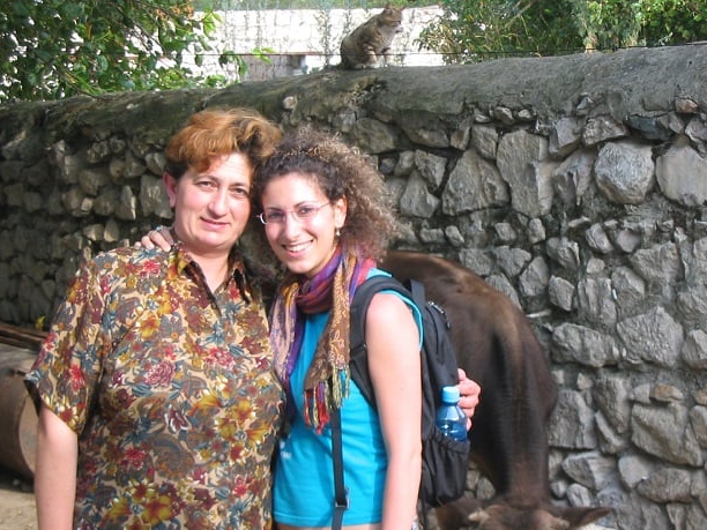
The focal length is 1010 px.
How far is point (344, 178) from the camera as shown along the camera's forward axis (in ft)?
8.06

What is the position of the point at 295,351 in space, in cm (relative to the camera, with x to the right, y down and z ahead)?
(-14, 21, 246)

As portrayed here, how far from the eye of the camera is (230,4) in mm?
19173

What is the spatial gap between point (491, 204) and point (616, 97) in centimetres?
81

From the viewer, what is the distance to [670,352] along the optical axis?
13.5ft

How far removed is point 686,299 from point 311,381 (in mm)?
2274

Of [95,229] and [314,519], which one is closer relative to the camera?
[314,519]

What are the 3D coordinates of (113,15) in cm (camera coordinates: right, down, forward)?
(-176, -184, 747)

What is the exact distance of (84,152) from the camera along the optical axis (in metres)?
7.25

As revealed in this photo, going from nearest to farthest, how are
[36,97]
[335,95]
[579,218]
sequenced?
[579,218] → [335,95] → [36,97]

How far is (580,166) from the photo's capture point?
4.39 metres

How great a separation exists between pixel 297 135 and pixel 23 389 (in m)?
3.94

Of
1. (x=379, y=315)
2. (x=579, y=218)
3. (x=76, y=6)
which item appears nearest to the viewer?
(x=379, y=315)

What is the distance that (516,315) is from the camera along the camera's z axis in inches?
173

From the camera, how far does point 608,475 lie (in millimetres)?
4387

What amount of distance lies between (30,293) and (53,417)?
5.87 meters

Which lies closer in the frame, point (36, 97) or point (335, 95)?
point (335, 95)

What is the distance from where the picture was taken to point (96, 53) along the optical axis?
7581 mm

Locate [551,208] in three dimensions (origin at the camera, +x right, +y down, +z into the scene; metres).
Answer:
(0.89, -0.25, 4.53)

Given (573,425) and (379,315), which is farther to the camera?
(573,425)

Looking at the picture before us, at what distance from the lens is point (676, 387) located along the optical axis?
13.5 ft

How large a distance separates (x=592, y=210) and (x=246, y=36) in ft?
41.3

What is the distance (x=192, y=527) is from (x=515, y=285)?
8.67 feet
